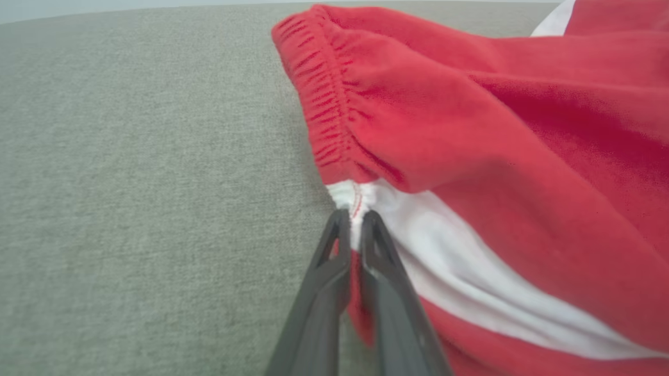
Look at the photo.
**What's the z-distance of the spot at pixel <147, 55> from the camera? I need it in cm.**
The depth is 19.7 centimeters.

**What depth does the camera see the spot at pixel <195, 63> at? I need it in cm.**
The spot at pixel <195, 63> sits about 19.0 centimeters away.

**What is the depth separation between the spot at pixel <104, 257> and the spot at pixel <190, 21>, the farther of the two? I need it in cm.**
That's about 13.2 centimeters.

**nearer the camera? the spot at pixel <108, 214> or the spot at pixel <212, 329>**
The nearer one is the spot at pixel <212, 329>.

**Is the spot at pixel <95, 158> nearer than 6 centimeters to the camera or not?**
No

